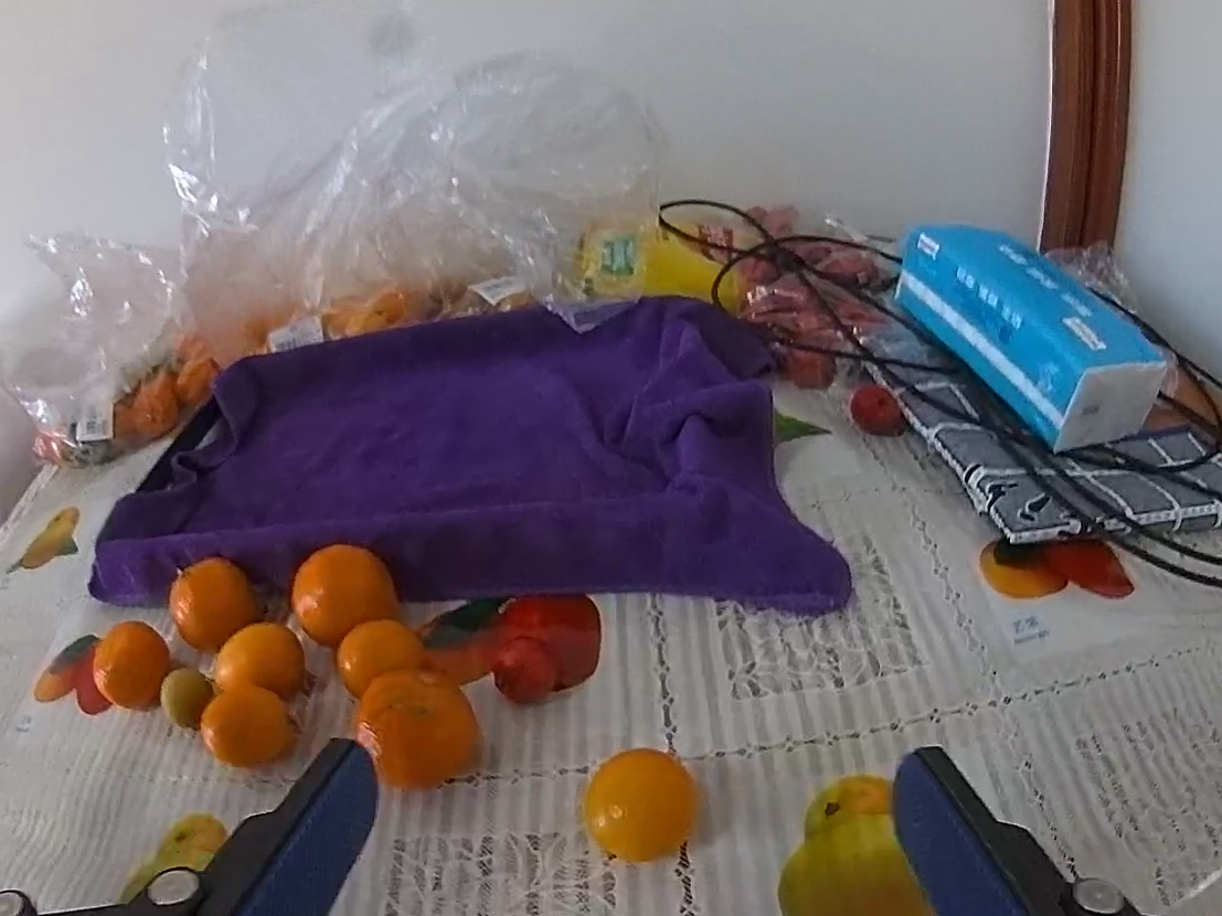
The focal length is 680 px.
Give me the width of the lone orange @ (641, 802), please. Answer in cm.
3.5 cm.
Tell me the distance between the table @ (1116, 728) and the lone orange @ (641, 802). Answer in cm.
17.9 cm.
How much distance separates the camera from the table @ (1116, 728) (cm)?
20.3 cm.
